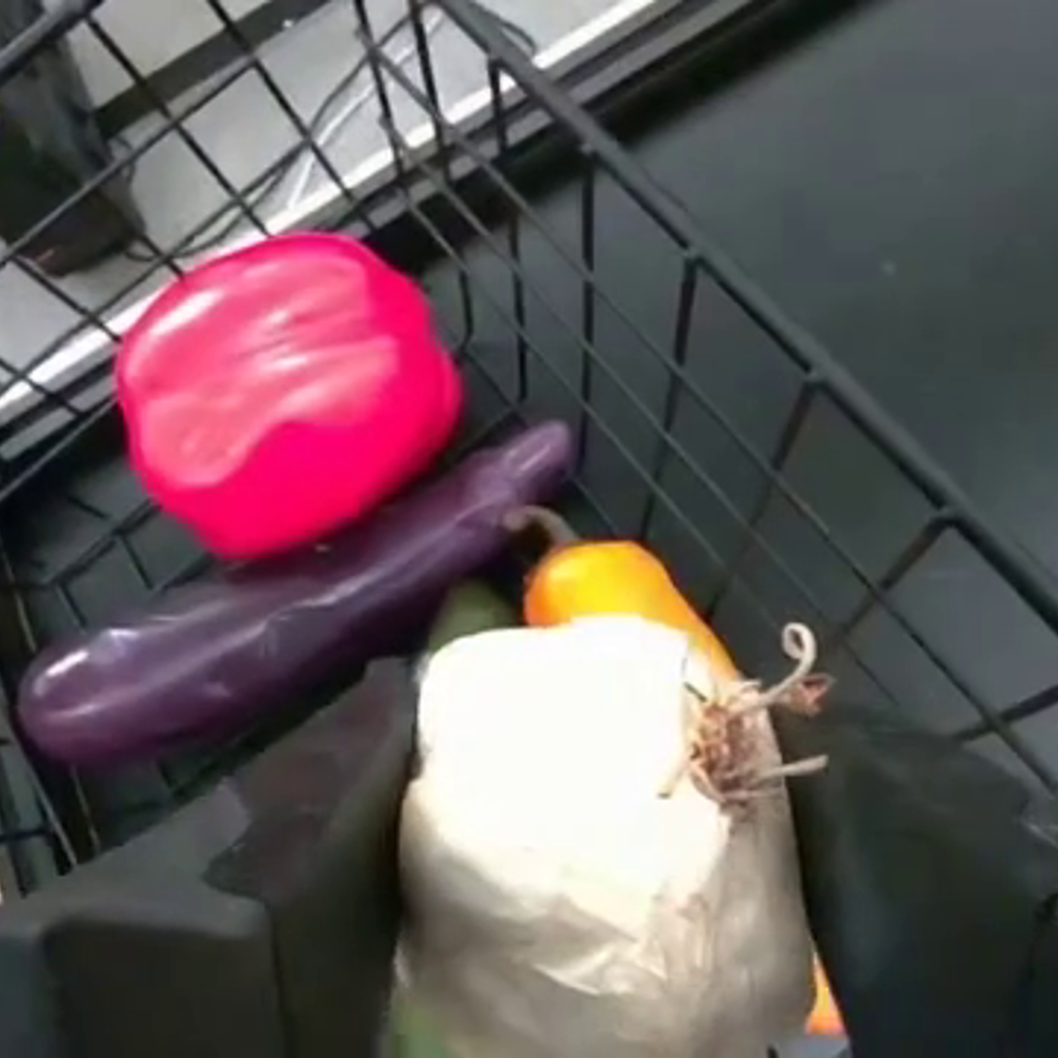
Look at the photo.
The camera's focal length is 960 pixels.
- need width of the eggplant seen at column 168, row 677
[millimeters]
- The eggplant seen at column 168, row 677: about 35 mm.
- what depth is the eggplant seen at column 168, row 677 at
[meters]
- Depth: 0.246 m.
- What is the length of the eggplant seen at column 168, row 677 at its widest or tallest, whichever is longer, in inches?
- It's 5.3 in long.
